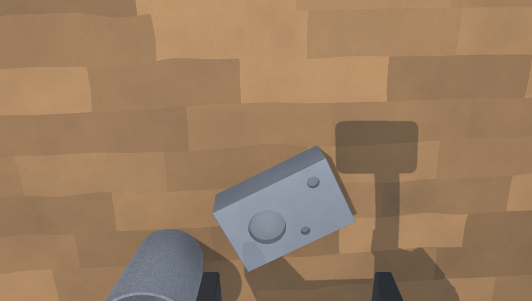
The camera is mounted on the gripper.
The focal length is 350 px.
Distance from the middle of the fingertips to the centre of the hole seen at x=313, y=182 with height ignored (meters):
0.03
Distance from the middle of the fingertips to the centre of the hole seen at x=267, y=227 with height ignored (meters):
0.01
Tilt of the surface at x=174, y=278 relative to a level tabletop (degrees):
87
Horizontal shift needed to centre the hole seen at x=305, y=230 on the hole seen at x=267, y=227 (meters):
0.02
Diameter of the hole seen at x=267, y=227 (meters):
0.02
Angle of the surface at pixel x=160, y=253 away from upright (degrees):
3
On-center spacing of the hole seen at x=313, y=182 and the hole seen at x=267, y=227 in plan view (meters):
0.04
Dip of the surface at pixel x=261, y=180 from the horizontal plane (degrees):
90
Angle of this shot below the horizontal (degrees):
73
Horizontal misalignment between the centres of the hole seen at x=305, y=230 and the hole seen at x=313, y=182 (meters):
0.03
